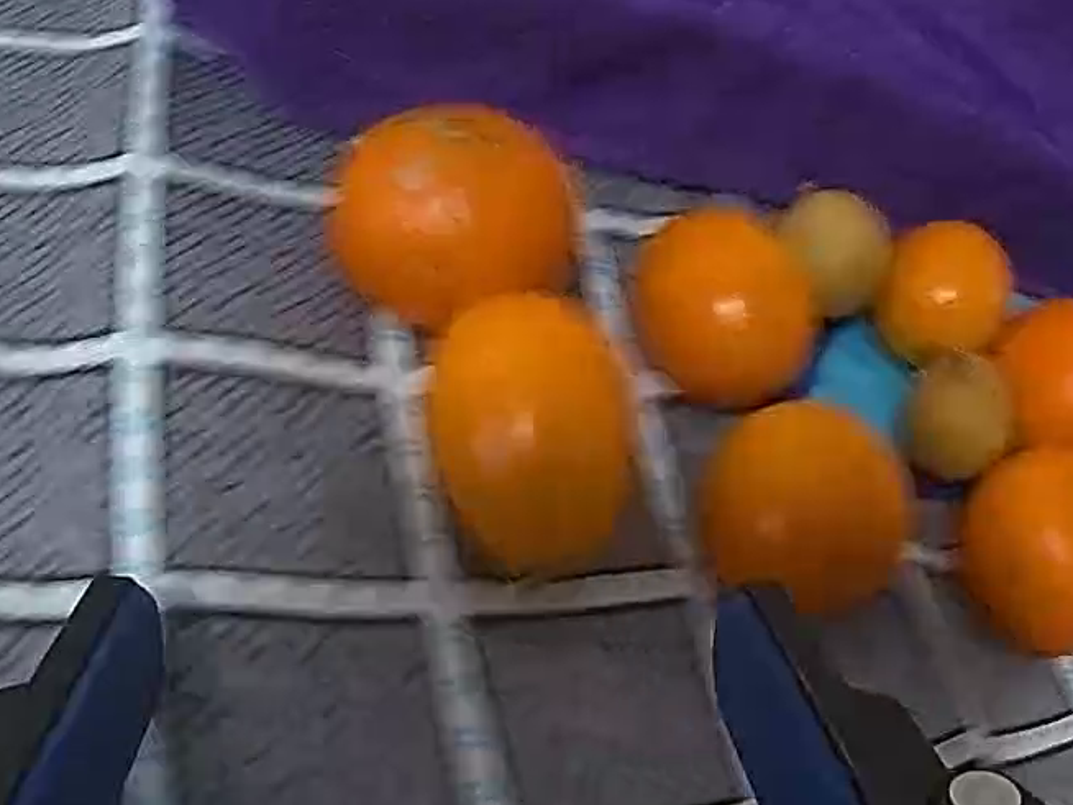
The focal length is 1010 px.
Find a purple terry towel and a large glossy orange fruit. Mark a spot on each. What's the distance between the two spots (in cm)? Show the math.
Purple terry towel: pixel (914, 7), depth ~ 31.9 cm
Large glossy orange fruit: pixel (450, 213), depth ~ 15.2 cm
Offset in the image plane ~ 19.5 cm
Depth offset = 31.9 - 15.2 = 16.7 cm
Distance = sqrt(offset in the image plane**2 + depth offset**2) = sqrt(19.5**2 + 16.7**2) = 25.7 cm
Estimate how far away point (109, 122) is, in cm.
17.6
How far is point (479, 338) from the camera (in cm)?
14.0
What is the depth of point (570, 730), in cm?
12.9
